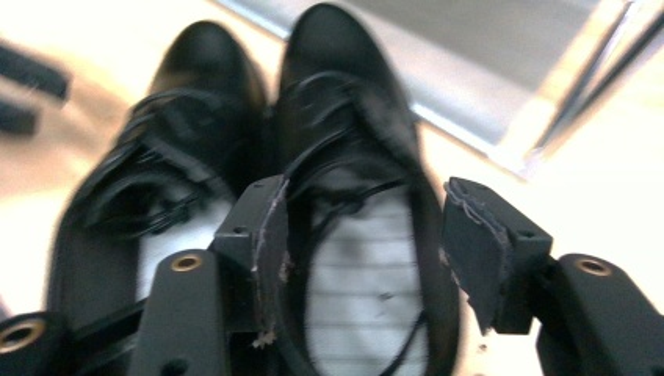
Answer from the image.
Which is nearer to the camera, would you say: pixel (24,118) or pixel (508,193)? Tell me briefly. Going with pixel (24,118).
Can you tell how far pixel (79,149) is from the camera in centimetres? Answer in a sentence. It's about 26.4 cm away.
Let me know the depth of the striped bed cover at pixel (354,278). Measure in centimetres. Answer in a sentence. The camera can't see the striped bed cover from here.
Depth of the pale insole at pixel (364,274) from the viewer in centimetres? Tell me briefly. 21.4 cm from the camera.
